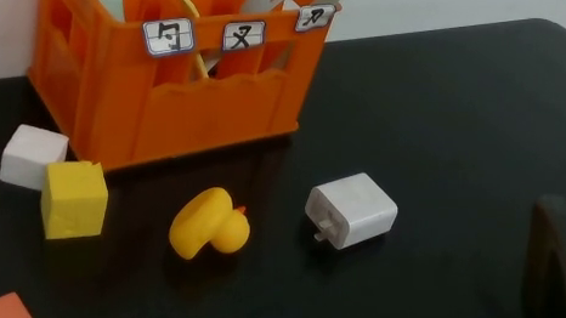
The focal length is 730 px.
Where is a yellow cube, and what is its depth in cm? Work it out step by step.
Location: (74, 198)
Opposite edges: (74, 163), (74, 237)
Apparent span = 237 − 163 = 74 px
Actual span ≈ 4.9 cm
Distance = focal length × actual span / apparent span = 730 × 4.9 / 74 = 48.3 cm
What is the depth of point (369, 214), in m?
0.56
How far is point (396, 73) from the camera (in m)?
0.82
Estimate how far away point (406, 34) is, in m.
0.91
